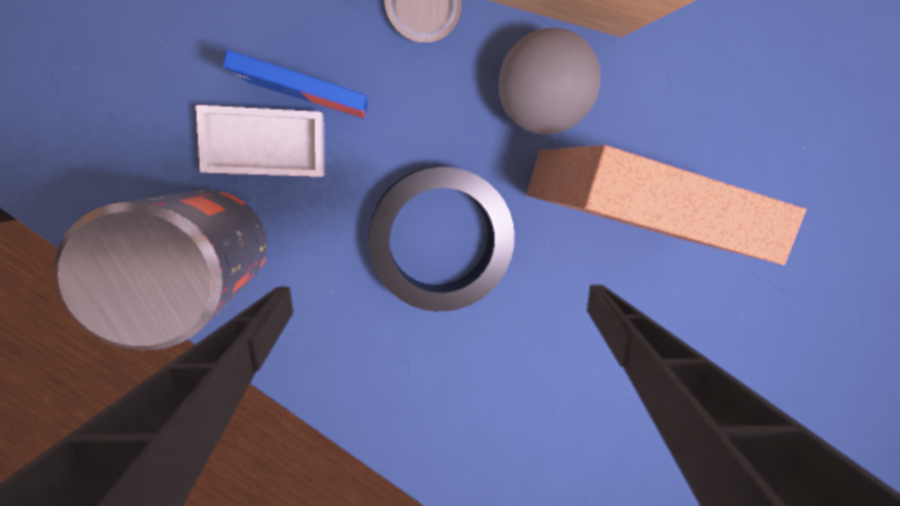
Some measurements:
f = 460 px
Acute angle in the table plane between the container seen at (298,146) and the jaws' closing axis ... 2°
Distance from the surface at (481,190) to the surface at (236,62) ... 169 mm
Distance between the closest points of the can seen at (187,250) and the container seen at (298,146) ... 12 mm
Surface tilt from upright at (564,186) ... 0°
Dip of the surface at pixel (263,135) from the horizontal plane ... 0°
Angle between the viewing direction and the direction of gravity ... 14°
